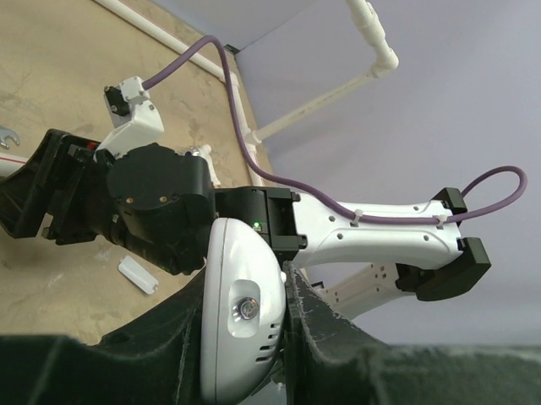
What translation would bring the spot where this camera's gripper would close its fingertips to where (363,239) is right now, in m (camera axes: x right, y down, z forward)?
(0.092, 0.009, 0.189)

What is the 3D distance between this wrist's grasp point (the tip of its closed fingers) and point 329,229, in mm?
195

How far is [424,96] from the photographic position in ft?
2.837

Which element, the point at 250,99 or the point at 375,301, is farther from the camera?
the point at 250,99

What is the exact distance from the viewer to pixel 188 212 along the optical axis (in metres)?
0.263

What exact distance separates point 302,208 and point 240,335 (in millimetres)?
261

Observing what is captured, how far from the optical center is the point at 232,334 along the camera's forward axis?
3.12 inches

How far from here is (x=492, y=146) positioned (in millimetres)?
795

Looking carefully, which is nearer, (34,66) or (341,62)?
(34,66)

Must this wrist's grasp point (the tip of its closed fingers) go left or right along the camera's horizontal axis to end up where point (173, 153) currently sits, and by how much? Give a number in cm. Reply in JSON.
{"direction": "left", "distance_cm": 6.4}

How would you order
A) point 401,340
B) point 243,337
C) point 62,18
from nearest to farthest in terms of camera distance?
1. point 243,337
2. point 62,18
3. point 401,340

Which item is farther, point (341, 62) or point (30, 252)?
point (341, 62)

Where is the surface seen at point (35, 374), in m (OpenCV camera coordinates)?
(-0.021, 0.015, 0.032)

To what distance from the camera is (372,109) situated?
925 millimetres

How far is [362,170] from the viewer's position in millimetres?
932

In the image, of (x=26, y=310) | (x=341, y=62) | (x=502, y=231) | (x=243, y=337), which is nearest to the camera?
(x=243, y=337)

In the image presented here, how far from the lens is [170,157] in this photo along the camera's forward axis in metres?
0.262

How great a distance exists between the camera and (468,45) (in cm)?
82.5

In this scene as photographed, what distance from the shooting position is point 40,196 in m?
0.309

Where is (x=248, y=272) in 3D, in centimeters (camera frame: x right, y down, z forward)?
(-0.5, 1.6, 8.4)

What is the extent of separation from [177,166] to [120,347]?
205mm

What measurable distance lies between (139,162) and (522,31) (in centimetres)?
89.4

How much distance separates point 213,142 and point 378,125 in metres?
0.421

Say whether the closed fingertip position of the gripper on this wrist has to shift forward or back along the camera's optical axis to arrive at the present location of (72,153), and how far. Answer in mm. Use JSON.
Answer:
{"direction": "forward", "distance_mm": 157}

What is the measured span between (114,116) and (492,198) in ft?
2.594

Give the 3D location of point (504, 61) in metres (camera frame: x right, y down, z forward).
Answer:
(0.517, -0.313, 0.790)

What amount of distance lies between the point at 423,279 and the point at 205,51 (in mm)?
781
